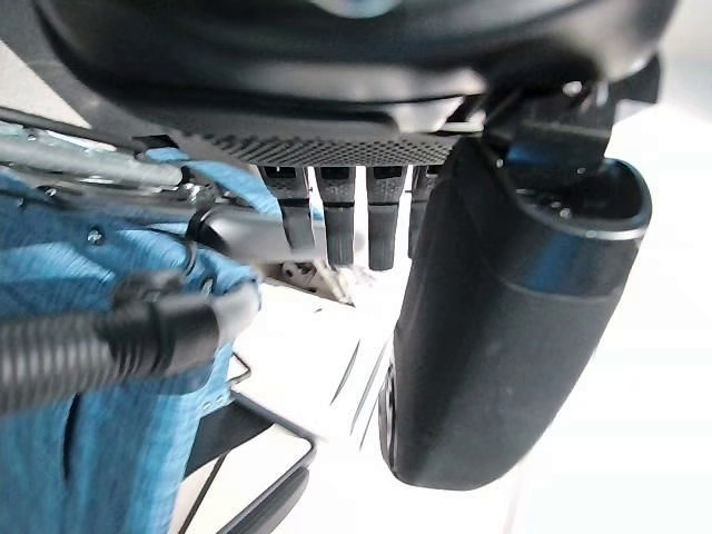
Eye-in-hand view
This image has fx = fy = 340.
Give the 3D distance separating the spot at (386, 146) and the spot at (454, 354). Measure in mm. It comes to 50 millimeters.
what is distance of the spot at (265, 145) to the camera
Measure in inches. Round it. About 3 inches.
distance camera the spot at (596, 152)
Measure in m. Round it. Looks like 0.05 meters.
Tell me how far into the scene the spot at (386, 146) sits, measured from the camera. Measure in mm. It's 80 millimeters away.
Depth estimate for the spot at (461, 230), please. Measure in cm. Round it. Maybe 6 centimeters.
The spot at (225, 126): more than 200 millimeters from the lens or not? Nope
